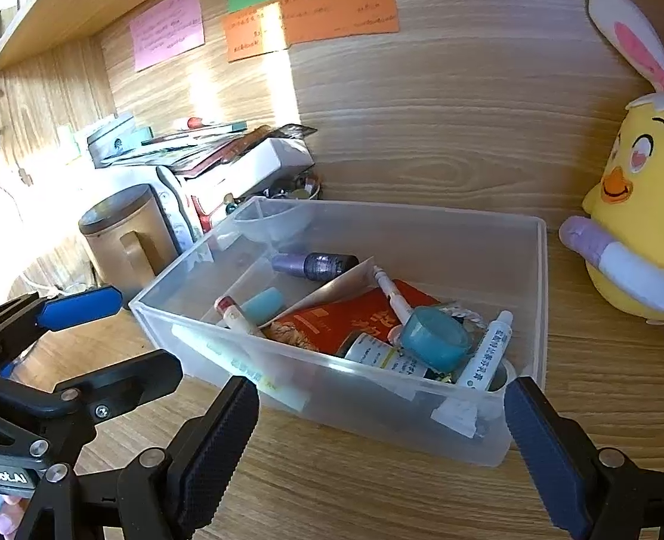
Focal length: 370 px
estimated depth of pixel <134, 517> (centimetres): 5.3
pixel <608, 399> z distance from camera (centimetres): 17.9
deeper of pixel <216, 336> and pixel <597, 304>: pixel <597, 304>
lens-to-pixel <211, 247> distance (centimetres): 30.2
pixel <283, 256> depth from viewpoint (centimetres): 35.5
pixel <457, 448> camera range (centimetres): 17.1
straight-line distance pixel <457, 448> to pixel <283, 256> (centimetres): 24.1
